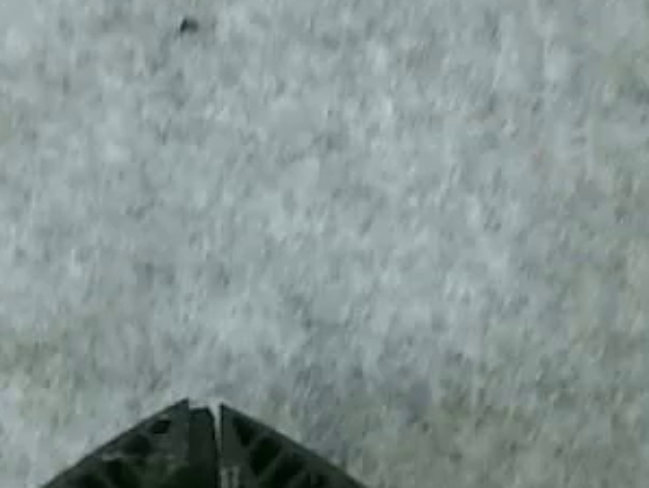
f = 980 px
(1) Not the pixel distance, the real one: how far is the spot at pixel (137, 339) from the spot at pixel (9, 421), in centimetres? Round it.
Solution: ~2 centimetres
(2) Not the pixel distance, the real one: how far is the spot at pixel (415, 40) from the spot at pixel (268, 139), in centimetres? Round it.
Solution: ~3 centimetres
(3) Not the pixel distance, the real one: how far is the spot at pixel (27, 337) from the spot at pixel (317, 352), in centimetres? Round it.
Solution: ~4 centimetres
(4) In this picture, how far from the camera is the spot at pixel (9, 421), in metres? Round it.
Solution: I'd say 0.14 metres.
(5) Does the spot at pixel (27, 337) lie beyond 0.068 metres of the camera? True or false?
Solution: True.
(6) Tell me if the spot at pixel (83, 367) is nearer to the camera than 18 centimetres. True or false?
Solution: True.
